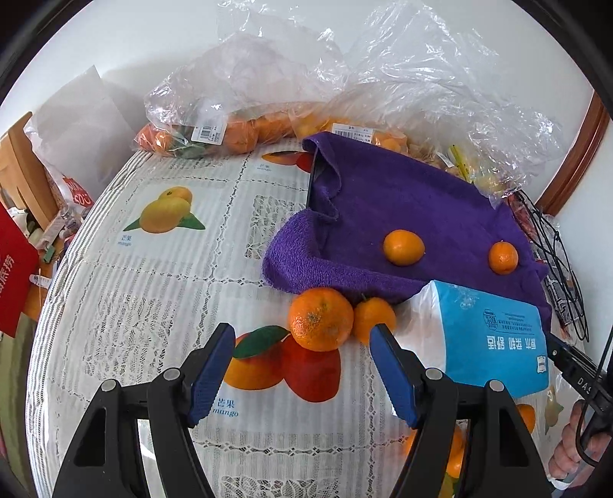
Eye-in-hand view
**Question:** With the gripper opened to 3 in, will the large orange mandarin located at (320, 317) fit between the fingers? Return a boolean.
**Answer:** True

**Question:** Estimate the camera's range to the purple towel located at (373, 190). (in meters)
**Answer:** 0.262

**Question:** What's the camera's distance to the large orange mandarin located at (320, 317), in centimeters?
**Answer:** 13.9

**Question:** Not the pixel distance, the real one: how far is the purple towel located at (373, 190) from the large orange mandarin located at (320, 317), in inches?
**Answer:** 7.4

